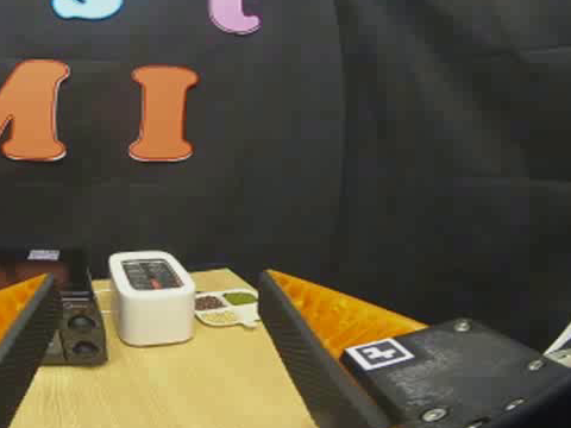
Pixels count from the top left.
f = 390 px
From the lens, the white toaster seen at <151, 296> is about 0.57 m away.
The distance between the lens and the surface at <281, 208> is 1.19 m.
The distance between the lens and the wooden table seen at <149, 415> is 0.45 m.
Measured from the camera, the surface at <150, 101> is 0.90 m away.
The camera sees the surface at <302, 335> at a depth of 0.12 m.
Comparing the surface at <358, 167> and the surface at <81, 39>, the smaller distance from the camera belongs to the surface at <81, 39>.
The scene depth at the surface at <126, 27> is 0.81 m.
